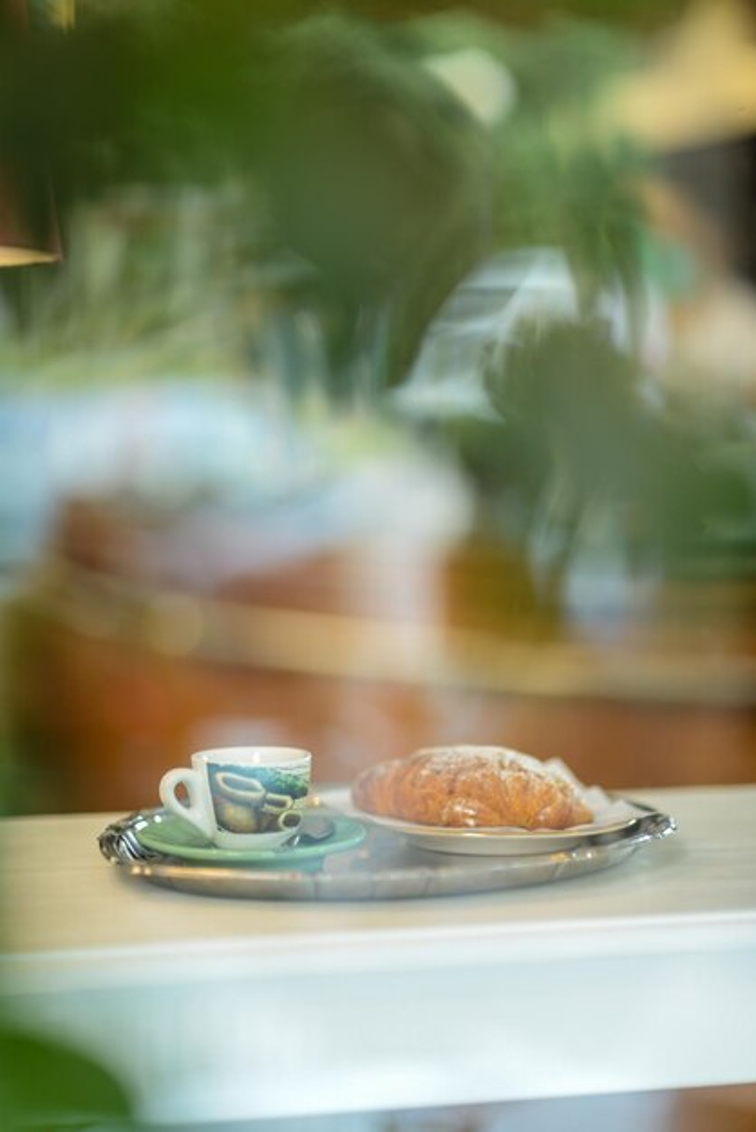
length of the ceramic cup near (241, 794) (meters) = 0.08
the ceramic cup near (241, 794)_width (meters) = 0.05
physical length of the metal serving tray near (377, 865) (meters) = 0.29
the saucer near (205, 852) / the white plate near (500, 838) larger = white plate
the croissant near (471, 791) longest visible dimension (meters) = 0.12
